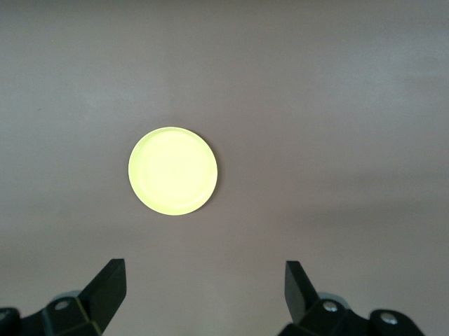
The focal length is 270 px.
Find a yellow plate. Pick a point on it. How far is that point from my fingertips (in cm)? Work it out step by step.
Where the fingertips would meet: pixel (208, 267), depth ≈ 16.4 cm
Yellow plate: pixel (172, 170), depth ≈ 56.5 cm
Ahead = object depth - fingertip depth = 56.5 - 16.4 = 40.1 cm
Right of the fingertips ≈ -10.0 cm
Down from the fingertips ≈ -5.7 cm
Total distance = √(ahead² + right² + down²) = √(40.1² + (-10.0)² + (-5.7)²) = 41.7 cm
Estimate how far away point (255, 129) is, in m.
0.550
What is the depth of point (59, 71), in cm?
55.3
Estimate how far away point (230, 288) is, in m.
0.603
